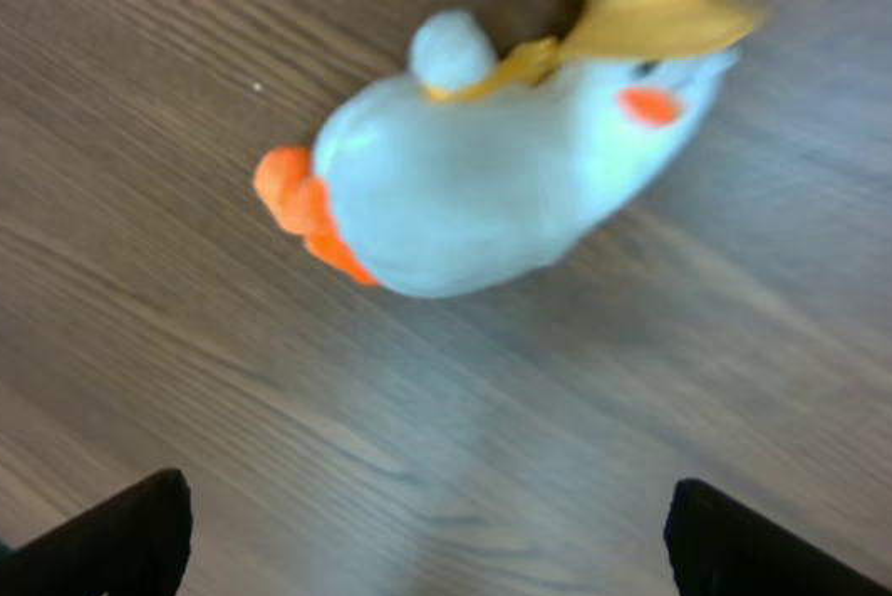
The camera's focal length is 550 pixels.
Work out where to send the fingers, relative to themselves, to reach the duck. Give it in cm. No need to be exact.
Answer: 1 cm to the right, 4 cm up and 8 cm forward to get there.
